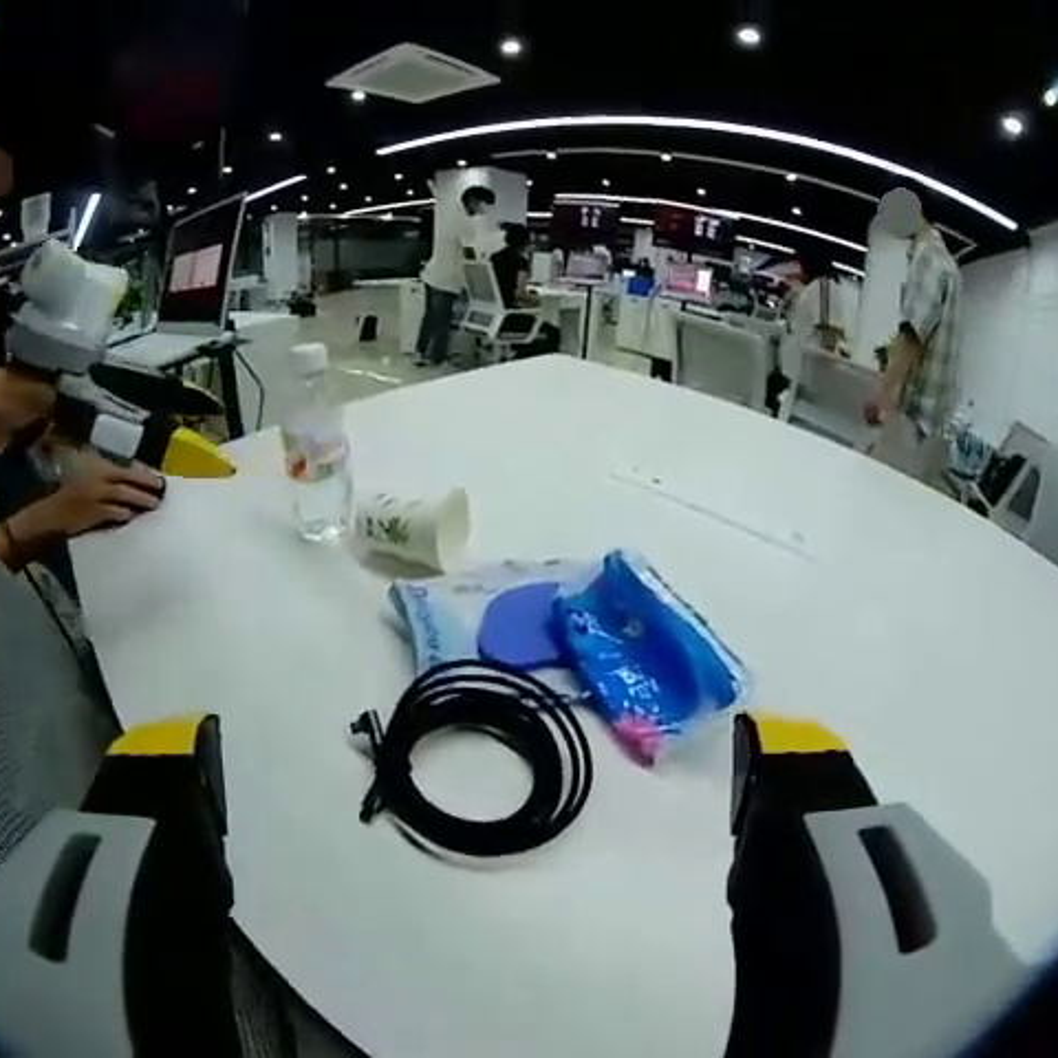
Consider two statements: the bottle at column 316, row 441 is to the right of the blue plastic packet at column 649, row 660, and the bottle at column 316, row 441 is to the left of the blue plastic packet at column 649, row 660. Which statement fails, the second claim or the first claim?
A. the second claim
B. the first claim
=> B
If the arm is centered on the bottle at column 316, row 441 and needs to be centered on the blue plastic packet at column 649, row 660, does it move right or left in the camera view?
A. right
B. left
=> A
If the items were listed from top to bottom as they appear in the image, would the blue plastic packet at column 649, row 660 come after the bottle at column 316, row 441?
A. yes
B. no
=> A
